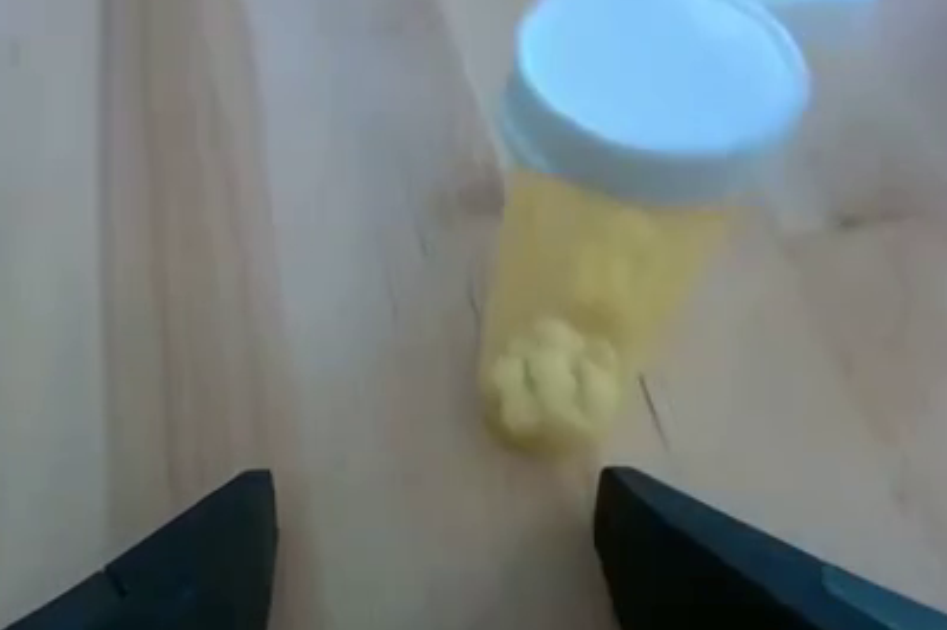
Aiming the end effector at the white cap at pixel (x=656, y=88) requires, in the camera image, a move up.
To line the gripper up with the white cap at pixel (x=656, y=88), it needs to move 2 cm to the right.
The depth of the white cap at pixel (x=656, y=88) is 8 cm.
